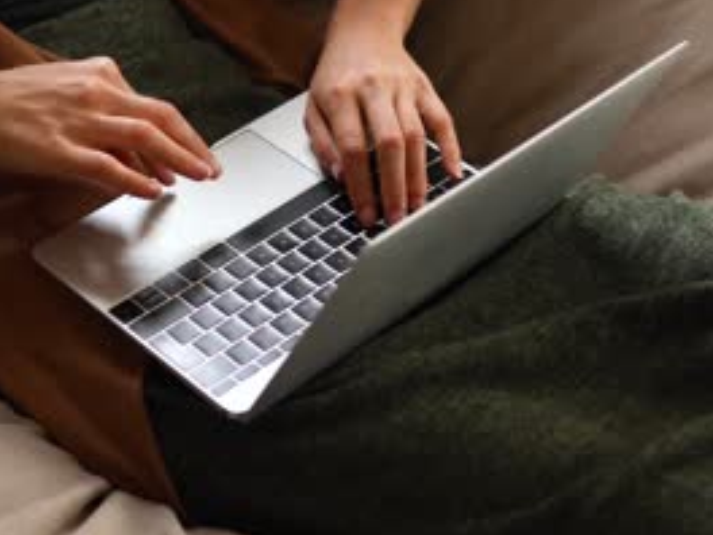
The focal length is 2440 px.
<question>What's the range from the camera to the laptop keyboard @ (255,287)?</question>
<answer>The range from the camera to the laptop keyboard @ (255,287) is 129.9 cm.</answer>
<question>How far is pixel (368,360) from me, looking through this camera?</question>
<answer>Measured from the camera, pixel (368,360) is 126.3 cm away.</answer>
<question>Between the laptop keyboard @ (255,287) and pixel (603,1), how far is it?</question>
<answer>In the real scene, pixel (603,1) and the laptop keyboard @ (255,287) are separated by 35.6 cm, point to point.</answer>
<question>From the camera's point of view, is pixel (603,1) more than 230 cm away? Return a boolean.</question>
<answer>false</answer>
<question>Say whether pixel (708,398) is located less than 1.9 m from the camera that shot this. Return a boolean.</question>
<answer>true</answer>
